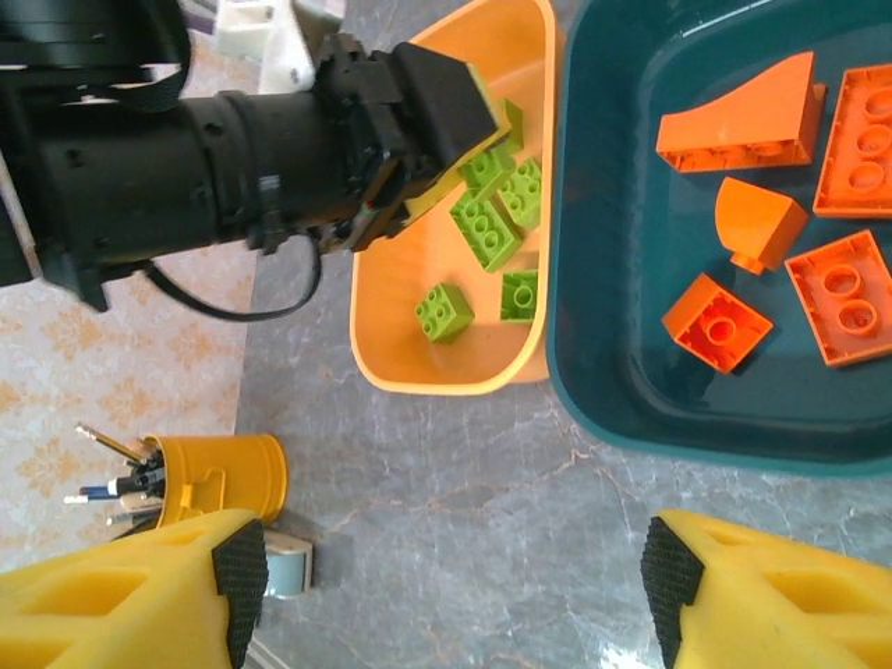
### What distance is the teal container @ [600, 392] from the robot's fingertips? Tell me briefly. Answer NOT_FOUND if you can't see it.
0.190 m, roughly.

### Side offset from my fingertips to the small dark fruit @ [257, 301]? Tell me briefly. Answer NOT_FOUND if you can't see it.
NOT_FOUND

